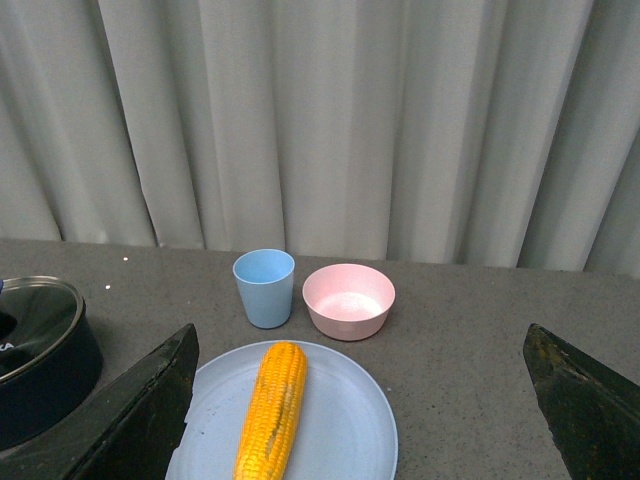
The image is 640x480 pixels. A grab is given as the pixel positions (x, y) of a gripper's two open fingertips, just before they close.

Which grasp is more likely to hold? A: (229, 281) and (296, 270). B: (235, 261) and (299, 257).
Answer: A

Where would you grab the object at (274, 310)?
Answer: [[230, 288], [300, 280]]

